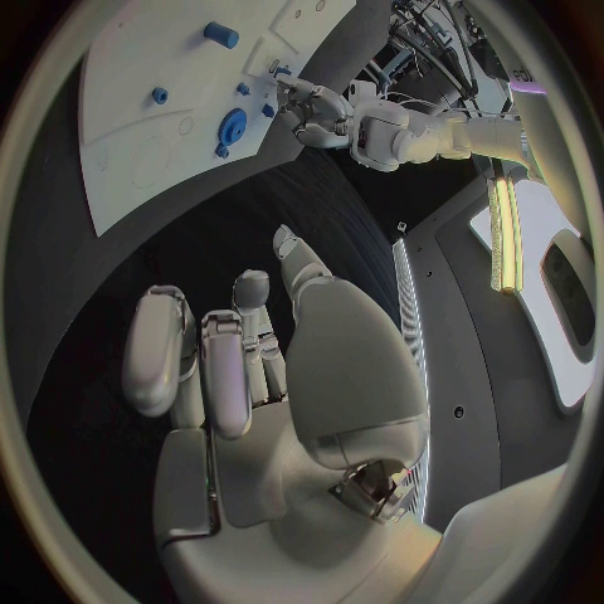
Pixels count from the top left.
- pixel column 424, row 178 distance from viewpoint (cm): 205
- pixel column 439, row 229 distance from viewpoint (cm): 195
- pixel column 399, row 220 distance from viewpoint (cm): 254
- pixel column 198, row 185 distance from viewpoint (cm): 28
- pixel column 439, row 281 distance from viewpoint (cm): 155
- pixel column 399, row 214 distance from viewpoint (cm): 249
- pixel column 414, row 331 camera distance (cm): 150
